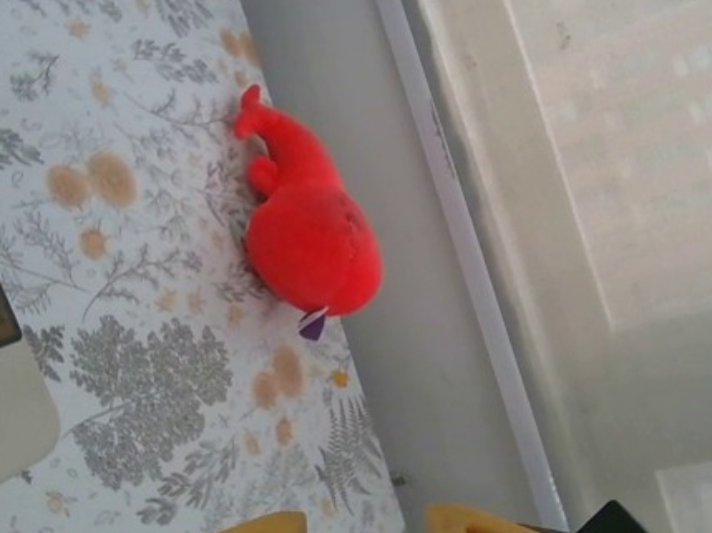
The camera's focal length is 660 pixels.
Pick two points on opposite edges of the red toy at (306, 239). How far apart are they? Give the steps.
Actual size ~ 20.5 cm
Edge pixels: (235, 118), (350, 312)
Apparent size = sqrt((350 - 235)**2 + (312 - 118)**2) = 226 px
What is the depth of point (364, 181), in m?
0.777
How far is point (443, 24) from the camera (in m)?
0.724
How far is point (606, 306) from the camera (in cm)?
70.2
